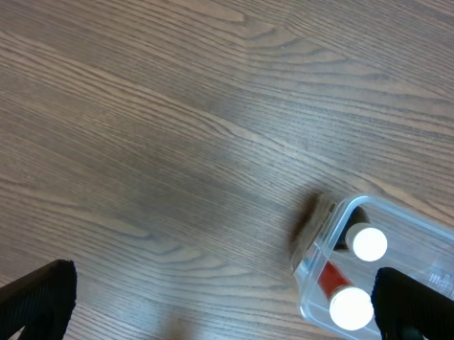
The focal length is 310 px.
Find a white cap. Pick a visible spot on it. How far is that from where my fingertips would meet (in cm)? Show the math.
Where the fingertips would meet: at (221, 278), depth: about 9.5 cm
White cap: at (366, 238), depth: about 26.4 cm
Forward = object depth - fingertip depth = 26.4 - 9.5 = 16.9 cm
Right of the fingertips: about 12.2 cm
Down from the fingertips: about 2.6 cm
Distance = sqrt(forward^2 + right^2 + down^2) = sqrt(16.9^2 + 12.2^2 + 2.6^2) = 21.0 cm
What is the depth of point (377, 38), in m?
0.365
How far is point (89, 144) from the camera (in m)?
0.371
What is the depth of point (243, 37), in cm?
36.3
